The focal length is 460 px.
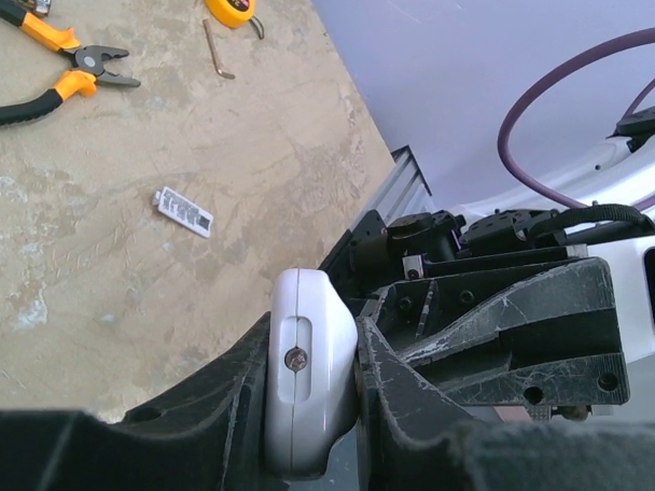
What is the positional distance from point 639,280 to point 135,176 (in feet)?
1.15

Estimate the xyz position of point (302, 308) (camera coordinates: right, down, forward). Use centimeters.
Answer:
(-0.6, 1.5, 10.8)

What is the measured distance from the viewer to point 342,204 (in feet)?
1.96

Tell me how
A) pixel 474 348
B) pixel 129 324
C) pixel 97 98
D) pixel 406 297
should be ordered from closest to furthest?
pixel 474 348 → pixel 406 297 → pixel 129 324 → pixel 97 98

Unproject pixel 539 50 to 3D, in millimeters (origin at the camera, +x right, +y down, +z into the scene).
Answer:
(294, -271, 627)

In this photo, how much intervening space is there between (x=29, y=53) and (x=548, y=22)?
598 mm

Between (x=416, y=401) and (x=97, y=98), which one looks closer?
(x=416, y=401)

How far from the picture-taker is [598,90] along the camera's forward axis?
0.63 meters

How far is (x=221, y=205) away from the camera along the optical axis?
17.25 inches

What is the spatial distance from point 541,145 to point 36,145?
0.66 m

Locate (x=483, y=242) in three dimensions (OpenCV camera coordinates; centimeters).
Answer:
(11.8, -0.2, 34.5)

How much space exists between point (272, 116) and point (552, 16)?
400 mm

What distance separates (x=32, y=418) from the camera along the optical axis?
0.111 ft

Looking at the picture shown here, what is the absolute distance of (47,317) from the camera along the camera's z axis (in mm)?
300

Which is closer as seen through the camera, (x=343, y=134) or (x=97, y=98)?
(x=97, y=98)

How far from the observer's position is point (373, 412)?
79 millimetres

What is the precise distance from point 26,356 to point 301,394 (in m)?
0.26

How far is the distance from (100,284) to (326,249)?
270mm

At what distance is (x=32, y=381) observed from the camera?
11.23 inches

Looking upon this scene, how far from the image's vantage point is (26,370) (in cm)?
28.4

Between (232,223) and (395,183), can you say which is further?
(395,183)

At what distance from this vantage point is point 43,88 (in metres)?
0.34

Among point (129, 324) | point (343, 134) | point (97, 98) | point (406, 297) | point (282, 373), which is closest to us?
point (282, 373)
